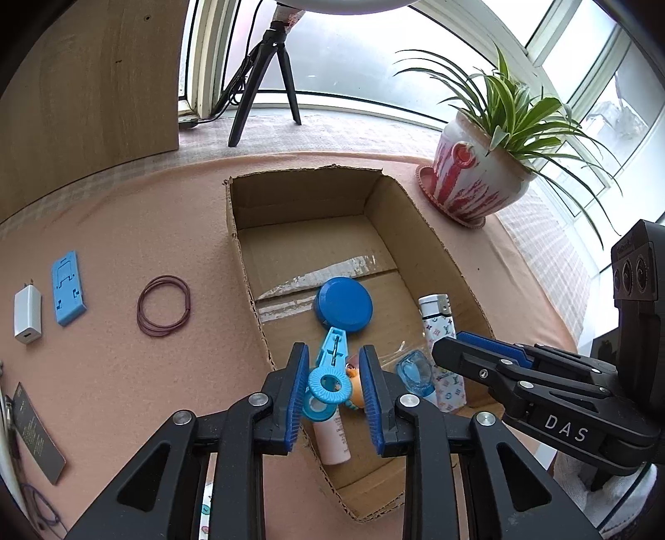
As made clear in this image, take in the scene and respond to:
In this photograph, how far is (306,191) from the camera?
9.10 inches

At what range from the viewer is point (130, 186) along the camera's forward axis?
21.4 cm

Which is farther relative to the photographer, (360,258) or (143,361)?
(360,258)

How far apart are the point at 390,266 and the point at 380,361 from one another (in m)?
0.101

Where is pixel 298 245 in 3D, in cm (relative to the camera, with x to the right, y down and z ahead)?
(-3.4, -3.6, 24.1)

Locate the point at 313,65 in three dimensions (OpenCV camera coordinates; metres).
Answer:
(-0.040, -0.431, 0.367)

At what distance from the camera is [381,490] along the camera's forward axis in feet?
0.404

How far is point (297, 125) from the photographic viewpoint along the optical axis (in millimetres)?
380

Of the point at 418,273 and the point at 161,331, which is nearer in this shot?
the point at 161,331

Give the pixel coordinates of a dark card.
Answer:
(35, 432)

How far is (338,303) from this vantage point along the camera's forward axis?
0.680ft

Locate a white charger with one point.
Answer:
(27,317)

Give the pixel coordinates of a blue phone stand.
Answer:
(69, 293)

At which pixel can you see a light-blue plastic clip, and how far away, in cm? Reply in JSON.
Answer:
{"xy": [330, 374], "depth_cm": 9.8}

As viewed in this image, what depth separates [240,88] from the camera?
269 millimetres

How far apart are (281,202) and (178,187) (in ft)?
0.433

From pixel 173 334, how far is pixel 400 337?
19.5cm

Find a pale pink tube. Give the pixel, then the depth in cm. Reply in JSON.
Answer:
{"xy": [330, 440], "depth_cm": 14.5}

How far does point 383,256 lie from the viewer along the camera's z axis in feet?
0.867

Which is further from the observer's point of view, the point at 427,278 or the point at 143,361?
the point at 427,278

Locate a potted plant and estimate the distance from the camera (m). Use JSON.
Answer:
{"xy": [477, 182], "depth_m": 0.285}

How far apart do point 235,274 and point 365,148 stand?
32.7cm

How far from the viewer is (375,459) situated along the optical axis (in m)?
0.163
